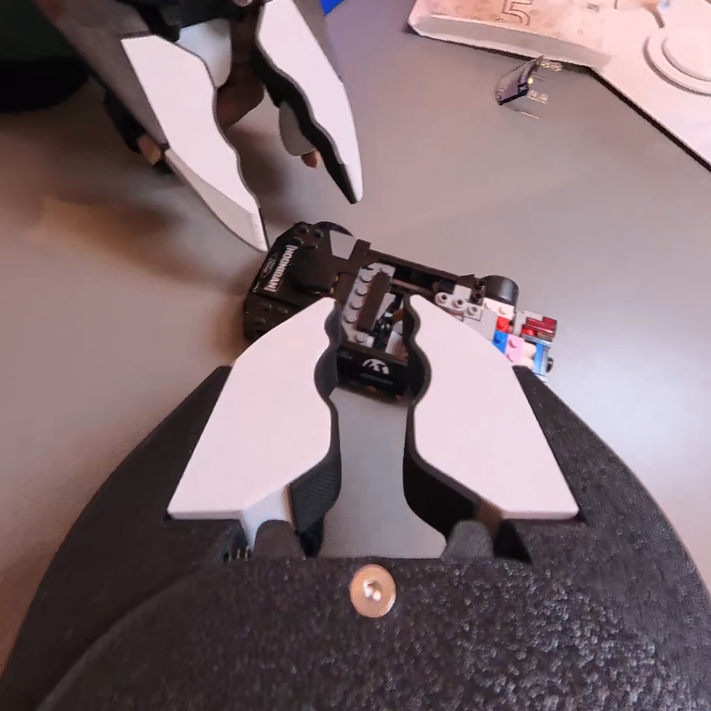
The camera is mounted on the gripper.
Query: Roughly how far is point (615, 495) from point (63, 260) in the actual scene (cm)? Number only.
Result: 27.7
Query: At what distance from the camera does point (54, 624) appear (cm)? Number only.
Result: 5.5
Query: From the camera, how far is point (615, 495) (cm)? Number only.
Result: 6.5
